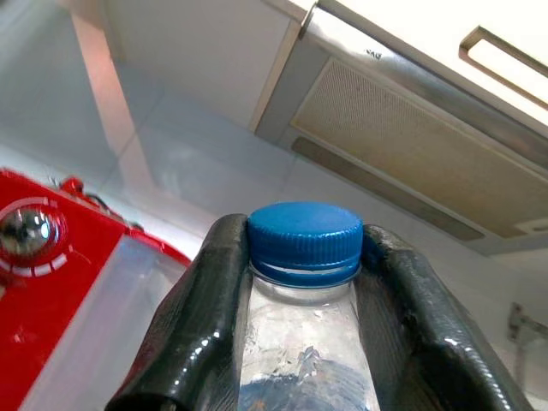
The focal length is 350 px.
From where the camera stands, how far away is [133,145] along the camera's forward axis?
62.7 centimetres

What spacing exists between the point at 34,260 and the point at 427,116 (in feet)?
1.59

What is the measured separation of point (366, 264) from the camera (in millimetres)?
81

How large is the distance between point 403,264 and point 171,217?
57.7cm

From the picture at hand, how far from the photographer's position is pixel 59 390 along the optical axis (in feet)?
1.01

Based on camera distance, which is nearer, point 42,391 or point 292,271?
point 292,271

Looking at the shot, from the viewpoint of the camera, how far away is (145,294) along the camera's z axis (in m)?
0.35

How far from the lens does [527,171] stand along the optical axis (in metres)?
0.48

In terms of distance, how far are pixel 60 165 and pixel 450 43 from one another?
0.61 m

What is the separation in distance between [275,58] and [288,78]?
0.120 ft

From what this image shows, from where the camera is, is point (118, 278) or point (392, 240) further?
point (118, 278)

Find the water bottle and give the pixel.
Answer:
[301,343]

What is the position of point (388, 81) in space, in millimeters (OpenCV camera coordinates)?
(143, -150, 436)

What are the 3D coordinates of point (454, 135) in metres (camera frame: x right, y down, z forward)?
(0.246, -0.089, 0.473)

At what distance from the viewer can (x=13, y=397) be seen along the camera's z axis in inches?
11.79

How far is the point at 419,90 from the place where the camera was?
0.43 meters

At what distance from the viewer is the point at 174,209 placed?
0.61 meters

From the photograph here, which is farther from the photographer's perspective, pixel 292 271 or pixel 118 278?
pixel 118 278
